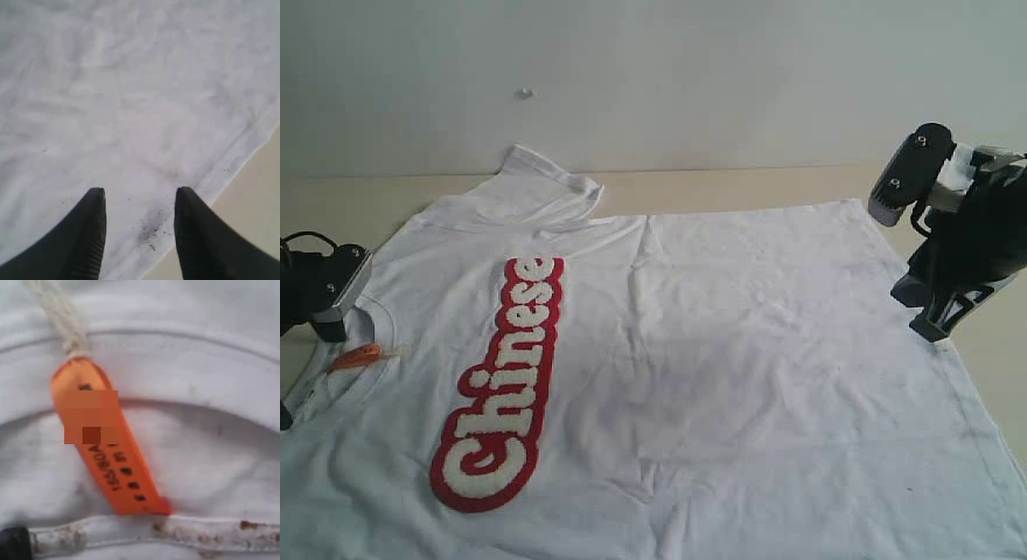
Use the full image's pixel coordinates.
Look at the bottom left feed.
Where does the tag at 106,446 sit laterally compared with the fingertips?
2.0 cm to the left
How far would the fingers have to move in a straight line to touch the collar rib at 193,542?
1.1 cm
